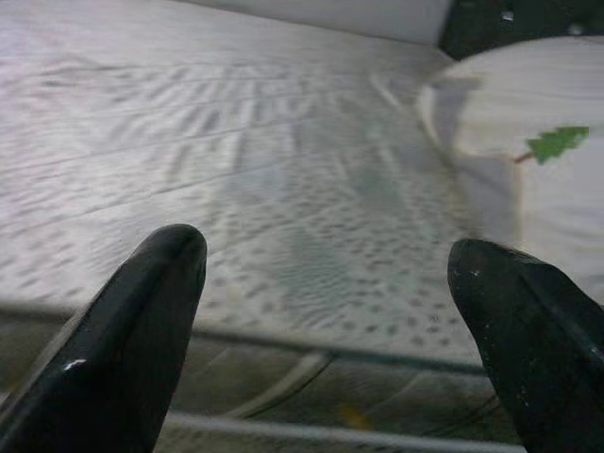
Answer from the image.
Say the depth of the spot at pixel column 156, row 266.
a: 154 mm b: 319 mm c: 74 mm
c
Say the depth of the spot at pixel column 360, row 142.
a: 573 mm b: 944 mm
a
Say the depth of the spot at pixel column 32, row 347.
a: 542 mm b: 247 mm
b
Say the depth of the spot at pixel column 119, row 291.
a: 45 mm b: 67 mm
b
Say the depth of the spot at pixel column 9, row 377.
a: 74 mm b: 136 mm c: 251 mm d: 464 mm
c
